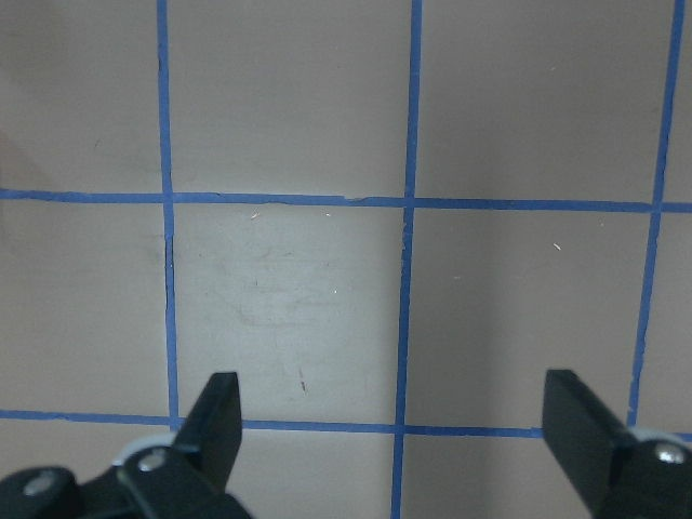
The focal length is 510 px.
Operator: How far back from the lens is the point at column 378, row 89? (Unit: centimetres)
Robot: 48.2cm
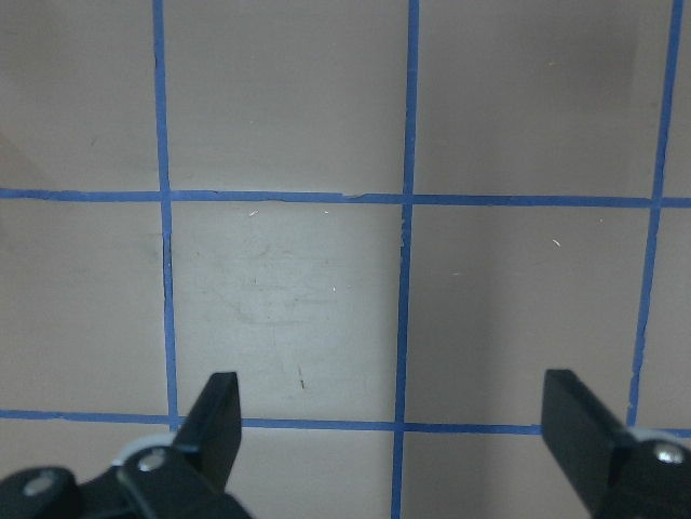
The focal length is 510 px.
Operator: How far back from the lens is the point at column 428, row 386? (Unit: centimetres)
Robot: 52.5cm
